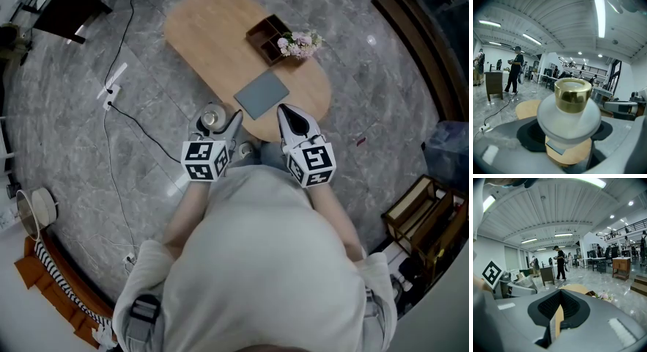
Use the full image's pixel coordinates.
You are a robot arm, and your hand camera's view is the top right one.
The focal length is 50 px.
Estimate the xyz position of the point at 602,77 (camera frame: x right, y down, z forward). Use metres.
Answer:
(5.200, -1.235, 5.029)

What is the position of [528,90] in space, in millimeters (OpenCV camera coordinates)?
(-1432, 156, 2168)

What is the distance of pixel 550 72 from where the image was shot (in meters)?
3.80

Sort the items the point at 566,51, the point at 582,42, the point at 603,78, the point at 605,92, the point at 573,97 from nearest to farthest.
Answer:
the point at 573,97
the point at 582,42
the point at 605,92
the point at 566,51
the point at 603,78

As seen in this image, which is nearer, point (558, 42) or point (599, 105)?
point (599, 105)

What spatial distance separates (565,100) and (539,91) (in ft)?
8.47

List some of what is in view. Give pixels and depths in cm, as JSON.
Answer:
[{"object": "gold cap", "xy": [573, 95], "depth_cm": 6.1}, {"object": "small container", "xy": [570, 112], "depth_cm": 6.5}]

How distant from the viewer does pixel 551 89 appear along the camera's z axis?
126.15 inches

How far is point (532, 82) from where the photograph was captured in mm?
3716

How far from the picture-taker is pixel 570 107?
0.06 metres

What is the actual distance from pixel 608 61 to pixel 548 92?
6.61 m

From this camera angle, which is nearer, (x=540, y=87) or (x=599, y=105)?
(x=599, y=105)

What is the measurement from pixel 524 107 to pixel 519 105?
0.281ft

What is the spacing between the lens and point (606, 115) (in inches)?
49.77

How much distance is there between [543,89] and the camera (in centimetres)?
277.6

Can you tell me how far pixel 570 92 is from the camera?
6.2 centimetres

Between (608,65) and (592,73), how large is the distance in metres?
2.43

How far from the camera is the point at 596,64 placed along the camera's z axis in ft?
17.66
